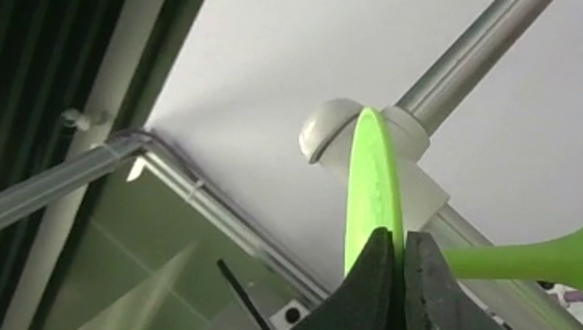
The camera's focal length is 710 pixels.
Question: Of point column 81, row 312 and point column 197, row 210, is the latter farther from the camera?
Answer: No

Question: Point column 567, row 40 is how far from the camera? Use a full sentence.
Answer: In this image, the depth of point column 567, row 40 is roughly 0.700 m.

Question: camera to point column 18, row 146 distance pls
Use a full sentence.
Answer: The distance between the lens and point column 18, row 146 is 3.018 m.

Question: Straight-line distance, point column 567, row 40 to point column 192, row 240? Use a full sentence.
Answer: A straight line from point column 567, row 40 to point column 192, row 240 would be 2.691 m long.

